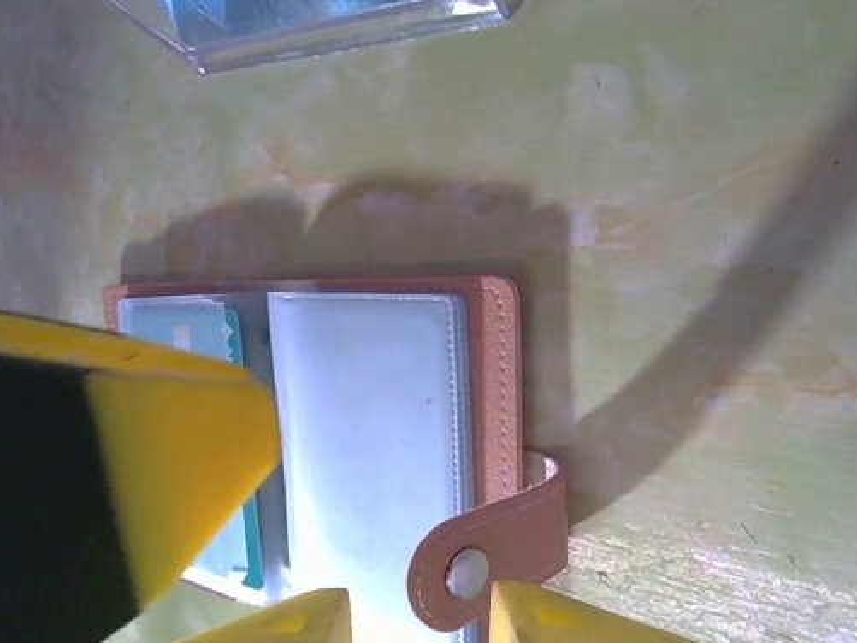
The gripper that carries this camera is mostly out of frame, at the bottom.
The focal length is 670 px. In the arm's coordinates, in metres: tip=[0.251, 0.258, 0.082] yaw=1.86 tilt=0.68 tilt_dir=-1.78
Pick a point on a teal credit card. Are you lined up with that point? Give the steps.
Teal credit card: pixel (200, 325)
Where the gripper would land if it went straight down: (598, 482)
Error right in the image ≈ -0.114 m
Error up in the image ≈ 0.033 m
Image right, in the arm's axes = (cos(yaw), sin(yaw)) = (cos(1.86), sin(1.86)) = (-0.285, 0.958)
Image up, in the arm's axes = (-sin(yaw), cos(yaw)) = (-0.958, -0.285)
Move = error right × image right + error up × image up = -0.114 × (-0.285, 0.958) + 0.033 × (-0.958, -0.285) = (0.001, -0.119) m
Goal = tip + move = (0.251, 0.258) + (0.001, -0.119) = (0.252, 0.139) m
Length of the move = √(0.001² + (-0.119)²) = 0.119 m
Lined up (within 0.02 m)? 0.119 ≥ 0.02, so no
